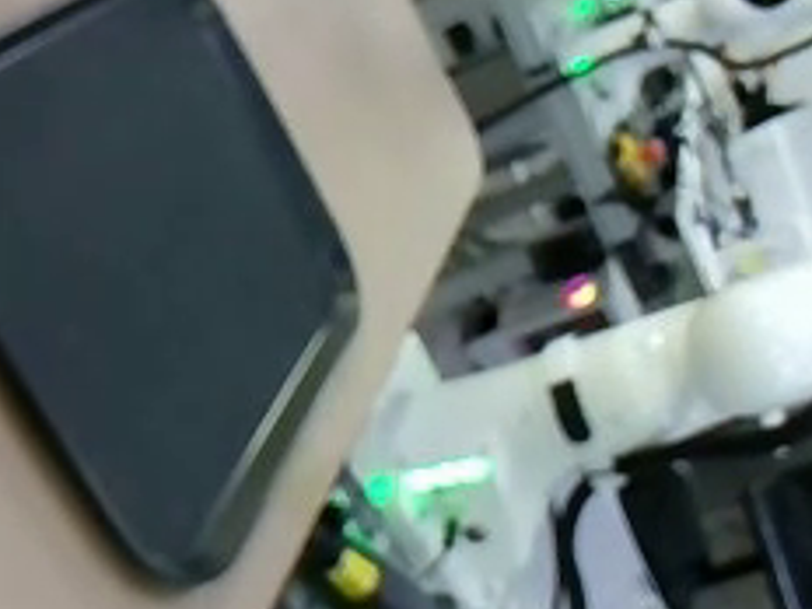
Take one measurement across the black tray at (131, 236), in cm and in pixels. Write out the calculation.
Real span ≈ 26.0 cm
Opposite edges: (21, 29), (265, 486)
Apparent span = √((265 - 21)² + (486 - 29)²) = 518 px
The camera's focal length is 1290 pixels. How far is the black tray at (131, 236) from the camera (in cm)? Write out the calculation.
Distance = focal length × real span / apparent span = 1290 × 26.0 / 518 = 64.7 cm
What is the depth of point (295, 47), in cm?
91.0
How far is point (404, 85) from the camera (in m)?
1.094
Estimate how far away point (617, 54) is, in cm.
247.7
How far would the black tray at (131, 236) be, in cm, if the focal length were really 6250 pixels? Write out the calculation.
Distance = focal length × real span / apparent span = 6250 × 26.0 / 518 = 313.7 cm
